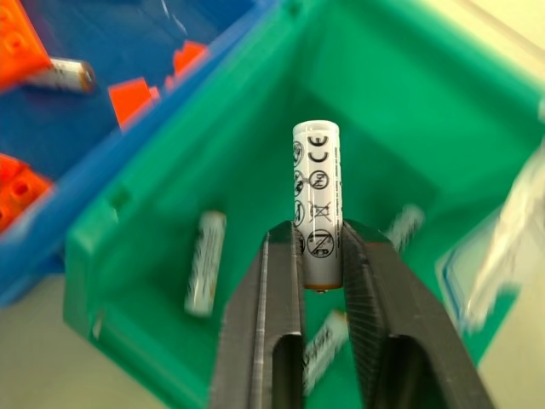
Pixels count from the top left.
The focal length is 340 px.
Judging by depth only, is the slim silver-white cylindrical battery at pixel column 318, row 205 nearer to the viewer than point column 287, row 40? Yes
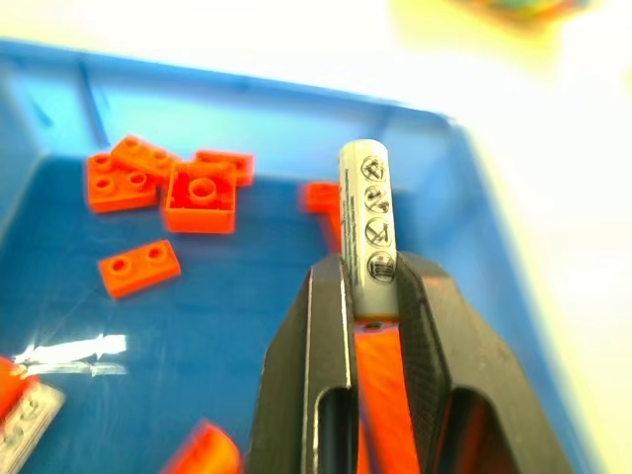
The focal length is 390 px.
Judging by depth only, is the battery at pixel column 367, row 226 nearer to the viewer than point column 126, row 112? Yes
